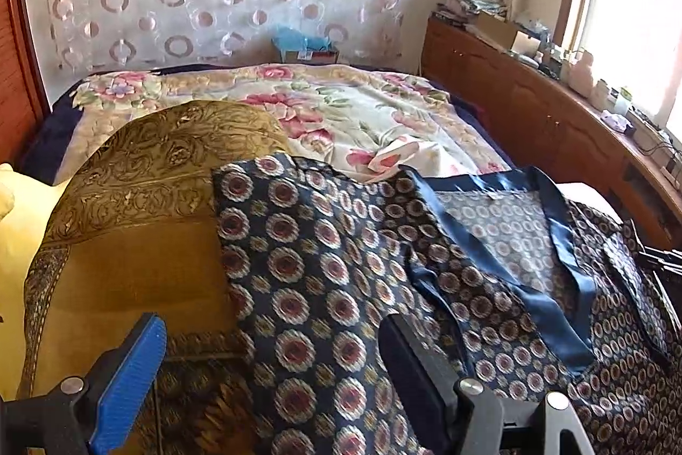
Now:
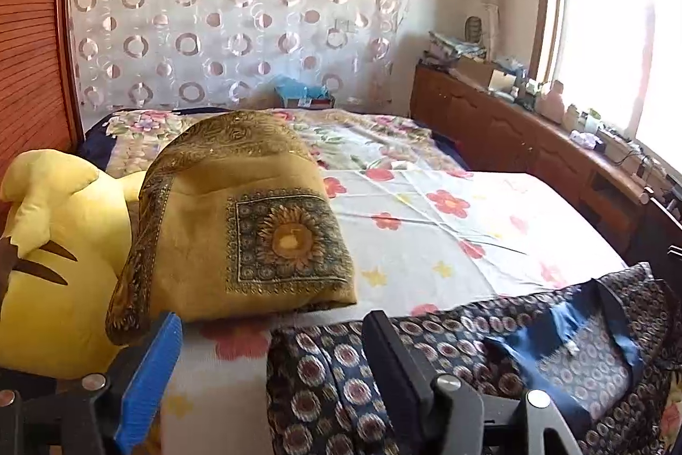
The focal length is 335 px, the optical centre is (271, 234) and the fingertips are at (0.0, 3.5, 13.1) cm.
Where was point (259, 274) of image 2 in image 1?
out of view
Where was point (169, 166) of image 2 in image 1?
[62, 231]
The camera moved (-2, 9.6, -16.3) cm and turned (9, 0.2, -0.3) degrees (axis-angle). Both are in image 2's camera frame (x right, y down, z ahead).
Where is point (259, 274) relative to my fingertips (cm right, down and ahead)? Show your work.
Match in image 1: out of view, so can't triangulate
Estimated depth ≈ 23.2 cm
Right of the camera = (x − centre x) × depth ÷ focal length = (259 − 271) × 23.2 ÷ 335 = -0.8 cm
Down from the camera = (y − centre y) × depth ÷ focal length = (274 − 234) × 23.2 ÷ 335 = 2.8 cm
From the fingertips = (right, down, depth) − fingertips = (-0.8, 2.8, 23.2) − (0.0, 3.5, 13.1) = (-0.8, -0.7, 10.1) cm
Between the fingers? no
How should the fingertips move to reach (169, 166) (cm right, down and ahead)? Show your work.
Match in image 1: (62, 231)
Lens distortion: large, but it mostly cancels out here
Without the rotation = (62, 231) rotated by (-9, -0.2, 0.3) degrees = (58, 283)
Shift in y = 283 − 166 = 117 px
Pixels from centre = 283 − 234 = 49 px
Depth = (focal length × move down − pixels from centre × move ahead) ÷ shift = (335 × 9.6 − 49 × (-16.3)) ÷ 117 = (3216 − (-798.7)) ÷ 117 = 4014.7 ÷ 117 = 34.3 cm
Right of the camera ≈ -11.1 cm
Down from the camera ≈ -7.3 cm
From the fingertips = (right, down, depth) − fingertips = (-11.1, -7.3, 34.3) − (0.0, 3.5, 13.1) = (-11.1, -10.8, 21.2) cm
Between the fingers? no
